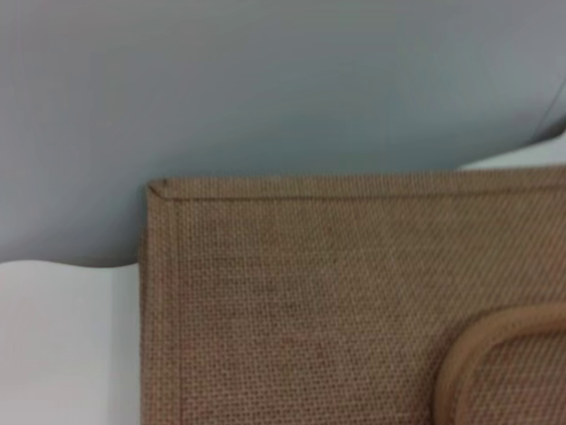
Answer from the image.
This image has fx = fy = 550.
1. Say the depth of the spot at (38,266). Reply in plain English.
27.6cm or so.
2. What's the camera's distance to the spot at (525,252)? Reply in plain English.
Estimated at 29.1cm.
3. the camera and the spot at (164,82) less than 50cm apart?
Yes
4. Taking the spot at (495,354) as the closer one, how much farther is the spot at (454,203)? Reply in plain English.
It's 4.0cm farther away.
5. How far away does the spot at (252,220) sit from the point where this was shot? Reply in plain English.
That's 27.7cm.
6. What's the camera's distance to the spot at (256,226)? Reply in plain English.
That's 27.5cm.
